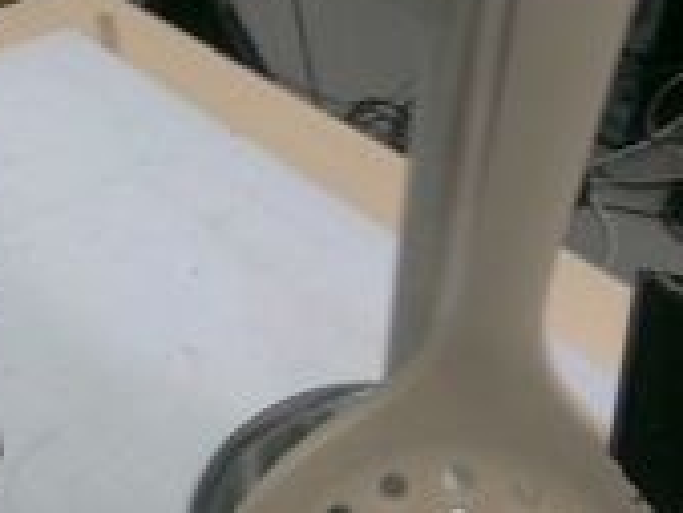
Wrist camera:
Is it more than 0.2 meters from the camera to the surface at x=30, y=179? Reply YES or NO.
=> YES
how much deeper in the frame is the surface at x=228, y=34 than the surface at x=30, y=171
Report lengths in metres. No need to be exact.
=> 0.98 meters
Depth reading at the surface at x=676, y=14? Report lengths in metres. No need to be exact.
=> 1.51 meters
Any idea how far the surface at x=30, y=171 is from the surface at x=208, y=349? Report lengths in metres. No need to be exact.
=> 0.18 meters
